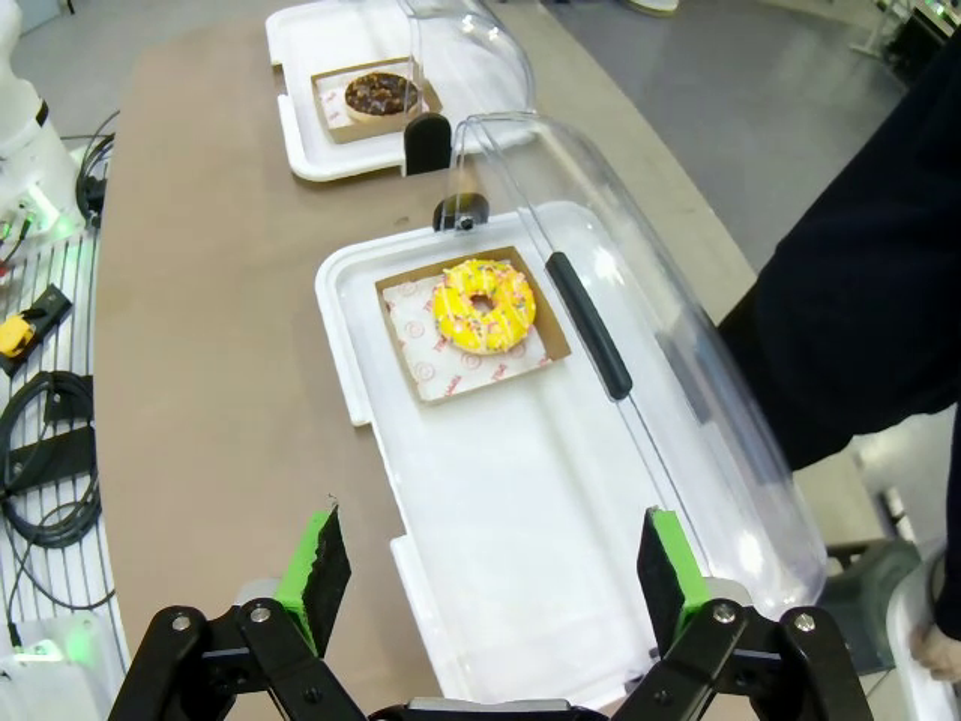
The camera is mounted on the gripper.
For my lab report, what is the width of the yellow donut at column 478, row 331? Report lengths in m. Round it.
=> 0.09
